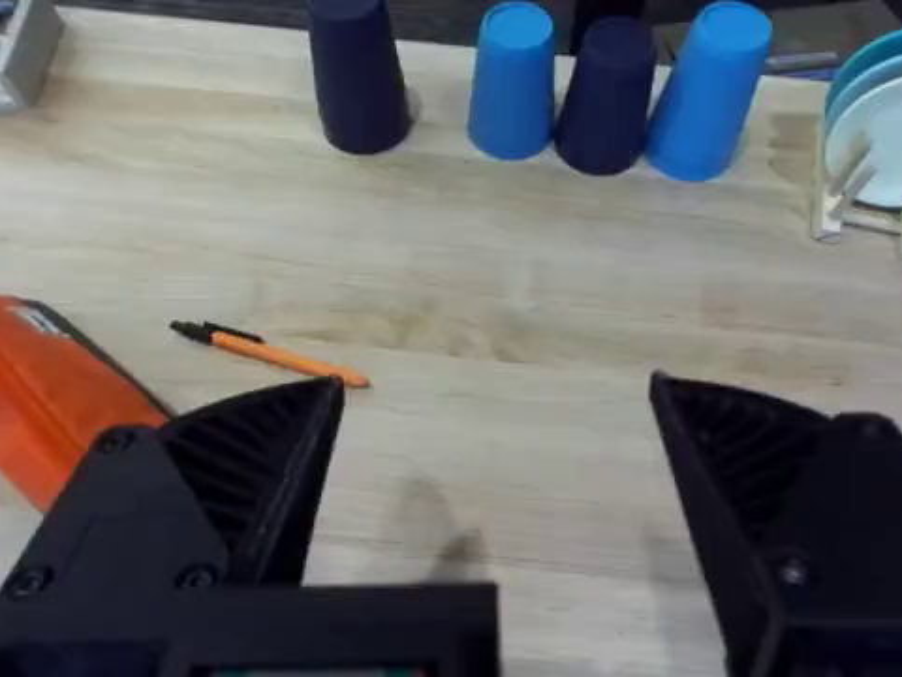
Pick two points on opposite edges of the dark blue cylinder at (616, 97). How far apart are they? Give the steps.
Real size ≈ 5.9 cm
Endpoints: (571, 86), (647, 105)
Size in pixels = √((647 - 571)² + (105 - 86)²) = 78 px
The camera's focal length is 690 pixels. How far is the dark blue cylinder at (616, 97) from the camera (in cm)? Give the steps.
Depth = focal length · real size / size in pixels = 690 · 5.9 / 78 = 52.2 cm
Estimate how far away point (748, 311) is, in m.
0.508
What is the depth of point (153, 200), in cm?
54.1
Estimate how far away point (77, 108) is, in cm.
58.5
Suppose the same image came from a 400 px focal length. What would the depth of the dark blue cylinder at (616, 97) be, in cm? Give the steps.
Depth = focal length · real size / size in pixels = 400 · 5.9 / 78 = 30.3 cm
